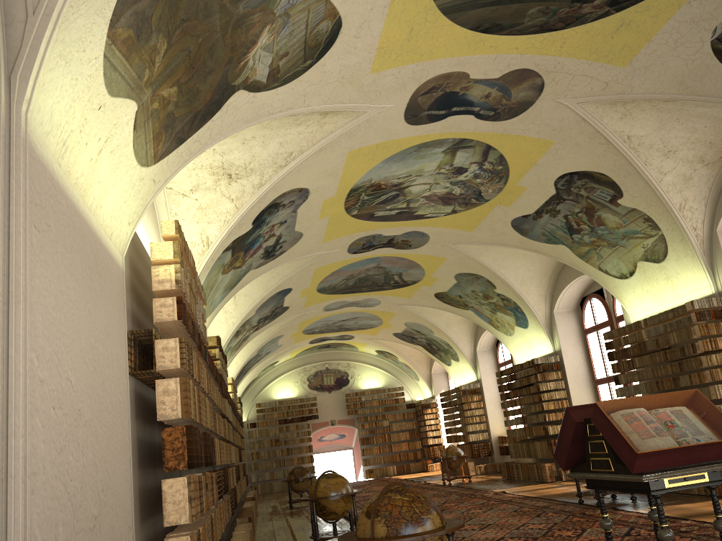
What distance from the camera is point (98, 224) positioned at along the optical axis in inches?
238

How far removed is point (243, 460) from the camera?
1068 inches

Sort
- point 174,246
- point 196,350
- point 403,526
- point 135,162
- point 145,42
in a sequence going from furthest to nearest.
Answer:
1. point 196,350
2. point 174,246
3. point 135,162
4. point 403,526
5. point 145,42

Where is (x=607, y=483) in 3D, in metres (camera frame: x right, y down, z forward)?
(2.78, 2.41, 7.14)

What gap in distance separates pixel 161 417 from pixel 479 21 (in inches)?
270

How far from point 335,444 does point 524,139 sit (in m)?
29.3

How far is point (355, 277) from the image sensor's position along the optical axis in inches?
871

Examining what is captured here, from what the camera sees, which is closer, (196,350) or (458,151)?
(196,350)

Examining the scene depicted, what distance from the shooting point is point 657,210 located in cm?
1358

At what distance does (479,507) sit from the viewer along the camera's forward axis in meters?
15.4

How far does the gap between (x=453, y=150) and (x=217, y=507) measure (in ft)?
26.9

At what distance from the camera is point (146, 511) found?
25.0 ft

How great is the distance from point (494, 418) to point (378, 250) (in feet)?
39.4

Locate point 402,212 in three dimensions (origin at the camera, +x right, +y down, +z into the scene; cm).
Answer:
(108, -149, 1651)

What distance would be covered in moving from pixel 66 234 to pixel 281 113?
491 centimetres

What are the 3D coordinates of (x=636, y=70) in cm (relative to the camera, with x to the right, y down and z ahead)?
(448, -325, 1042)

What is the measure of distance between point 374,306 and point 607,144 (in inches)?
615

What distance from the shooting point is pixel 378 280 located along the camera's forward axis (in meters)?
22.9

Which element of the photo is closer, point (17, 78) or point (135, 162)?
point (17, 78)

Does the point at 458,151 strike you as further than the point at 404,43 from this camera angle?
Yes

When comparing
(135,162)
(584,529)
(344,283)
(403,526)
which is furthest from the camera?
(344,283)

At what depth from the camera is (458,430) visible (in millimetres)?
28933

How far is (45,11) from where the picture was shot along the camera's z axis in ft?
13.8
